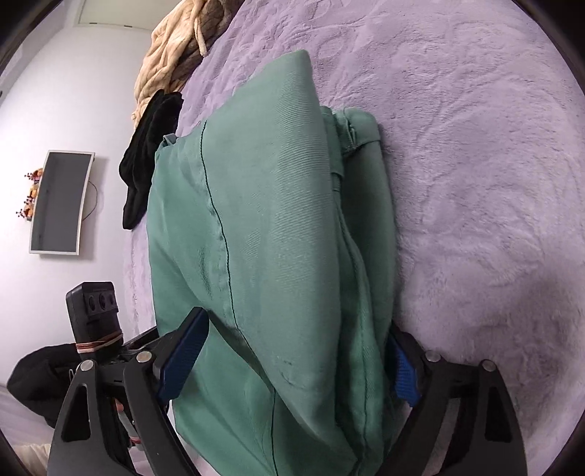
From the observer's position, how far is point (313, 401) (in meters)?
0.066

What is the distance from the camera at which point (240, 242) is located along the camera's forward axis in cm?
8.7

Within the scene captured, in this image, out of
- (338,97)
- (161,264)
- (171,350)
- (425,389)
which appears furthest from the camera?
(161,264)

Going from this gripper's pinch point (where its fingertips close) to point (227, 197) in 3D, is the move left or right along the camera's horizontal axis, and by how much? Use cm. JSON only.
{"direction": "left", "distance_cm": 2.6}

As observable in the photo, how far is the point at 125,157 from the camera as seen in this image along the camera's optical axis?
0.371 metres

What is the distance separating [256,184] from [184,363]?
0.078 m

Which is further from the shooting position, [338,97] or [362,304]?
[338,97]

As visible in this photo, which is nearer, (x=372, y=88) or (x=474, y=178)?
(x=474, y=178)

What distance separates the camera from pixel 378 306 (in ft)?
0.290

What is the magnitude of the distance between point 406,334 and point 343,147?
9.1cm

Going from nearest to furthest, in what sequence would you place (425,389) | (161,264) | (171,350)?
(425,389) → (171,350) → (161,264)

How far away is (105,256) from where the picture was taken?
1.166 m

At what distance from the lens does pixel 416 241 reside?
0.276 ft

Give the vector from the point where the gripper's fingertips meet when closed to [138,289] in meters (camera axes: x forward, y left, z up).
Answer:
(0.393, 0.415, -0.076)

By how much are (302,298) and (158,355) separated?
0.062 m

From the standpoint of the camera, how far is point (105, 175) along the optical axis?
115.2cm

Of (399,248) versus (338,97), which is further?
(338,97)

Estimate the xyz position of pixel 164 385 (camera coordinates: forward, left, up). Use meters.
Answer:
(0.061, 0.044, -0.048)

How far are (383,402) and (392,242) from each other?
0.233 feet

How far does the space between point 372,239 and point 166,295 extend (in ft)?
0.559

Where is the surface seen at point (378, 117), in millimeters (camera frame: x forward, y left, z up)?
(94, -45, 66)

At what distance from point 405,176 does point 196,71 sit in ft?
1.560

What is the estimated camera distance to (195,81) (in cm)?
31.5

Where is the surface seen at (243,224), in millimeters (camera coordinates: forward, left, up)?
(83, 17, 9)

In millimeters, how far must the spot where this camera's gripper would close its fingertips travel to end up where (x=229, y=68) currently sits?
290

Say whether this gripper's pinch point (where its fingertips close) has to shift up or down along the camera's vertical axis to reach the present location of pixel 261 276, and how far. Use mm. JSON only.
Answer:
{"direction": "up", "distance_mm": 27}

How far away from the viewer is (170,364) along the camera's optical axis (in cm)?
7.0
